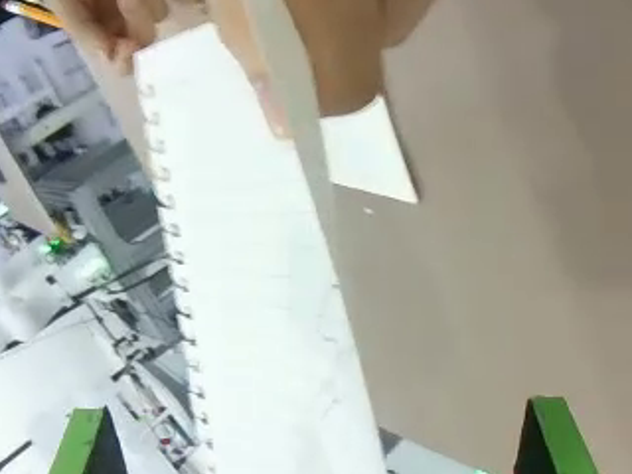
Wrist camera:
- For this image, determine the depth of point (255, 265). [cm]
- From the lens, point (255, 265) is about 18.2 centimetres away.
- Give me the depth of point (44, 358). [cm]
- The camera sees point (44, 358) at a depth of 262.2 centimetres.
- Tell me: point (12, 160) or point (109, 469), which is nearer the camera?
- In the depth comparison of point (12, 160) and point (109, 469), the closer one is point (109, 469).
- Tell me how far into the scene point (372, 285) sits, measured from the camera. [cm]
- Point (372, 285) has a depth from the camera of 50.6 centimetres.
- What's the camera's distance to point (184, 265), in cm?
- The depth at point (184, 265) is 19.3 centimetres.
